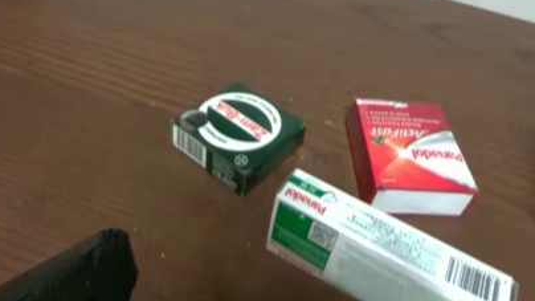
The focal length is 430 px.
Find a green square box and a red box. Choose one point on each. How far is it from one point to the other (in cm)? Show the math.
Green square box: at (237, 134), depth: about 27.9 cm
Red box: at (411, 167), depth: about 28.2 cm
Difference across the image: about 11.5 cm
Depth difference = 28.2 - 27.9 = 0.3 cm
Straight-line distance = sqrt(difference across the image^2 + depth difference^2) = sqrt(11.5^2 + 0.3^2) = 11.5 cm
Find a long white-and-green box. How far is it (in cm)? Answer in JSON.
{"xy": [437, 292], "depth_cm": 19.8}
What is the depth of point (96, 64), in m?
0.347
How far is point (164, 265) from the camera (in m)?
0.230
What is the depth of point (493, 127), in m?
0.382
